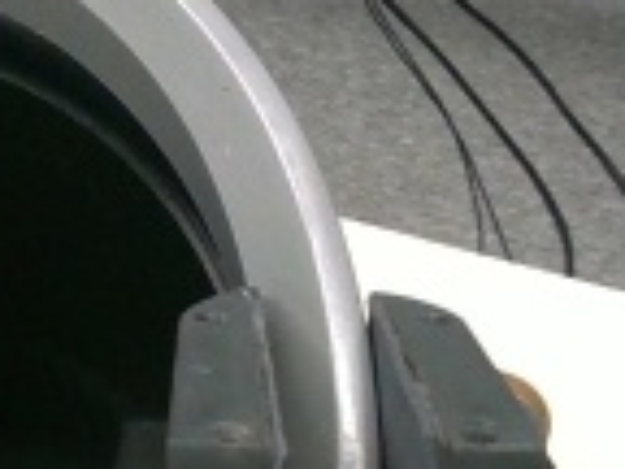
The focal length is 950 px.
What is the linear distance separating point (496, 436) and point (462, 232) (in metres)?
1.227

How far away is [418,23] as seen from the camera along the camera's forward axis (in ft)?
5.101

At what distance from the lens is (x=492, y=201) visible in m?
1.319

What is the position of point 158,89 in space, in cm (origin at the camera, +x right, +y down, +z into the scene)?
(-2.2, -2.0, 13.1)

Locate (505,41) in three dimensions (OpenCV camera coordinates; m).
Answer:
(0.295, -0.296, 1.518)

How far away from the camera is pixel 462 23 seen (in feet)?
5.082

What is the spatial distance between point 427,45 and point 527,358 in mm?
1150

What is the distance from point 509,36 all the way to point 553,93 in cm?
13.7

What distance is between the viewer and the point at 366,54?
59.82 inches

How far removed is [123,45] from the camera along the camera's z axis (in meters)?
0.137

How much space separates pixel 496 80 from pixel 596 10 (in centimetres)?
22.6

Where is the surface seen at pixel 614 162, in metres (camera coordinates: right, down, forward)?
(0.413, -0.096, 1.351)

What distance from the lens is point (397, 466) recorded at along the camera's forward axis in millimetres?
87

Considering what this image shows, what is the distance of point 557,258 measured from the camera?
125.7 centimetres

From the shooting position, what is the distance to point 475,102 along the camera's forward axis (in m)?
1.442

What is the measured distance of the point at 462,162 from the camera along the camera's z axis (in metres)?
1.366
